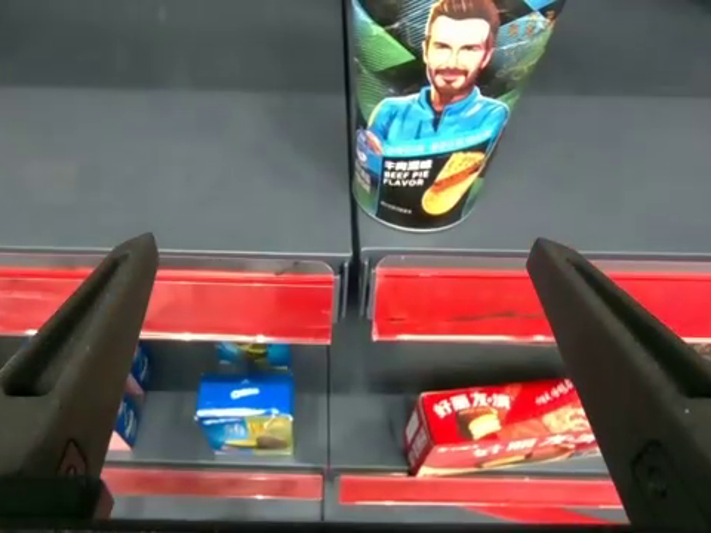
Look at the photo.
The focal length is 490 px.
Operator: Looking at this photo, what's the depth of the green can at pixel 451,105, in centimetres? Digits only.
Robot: 19
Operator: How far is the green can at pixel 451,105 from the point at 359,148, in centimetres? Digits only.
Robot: 5
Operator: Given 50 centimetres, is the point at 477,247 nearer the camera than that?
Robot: Yep
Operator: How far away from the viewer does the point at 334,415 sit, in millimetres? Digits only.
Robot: 577
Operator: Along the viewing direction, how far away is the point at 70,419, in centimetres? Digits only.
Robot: 7
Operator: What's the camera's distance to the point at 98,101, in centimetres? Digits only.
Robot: 31
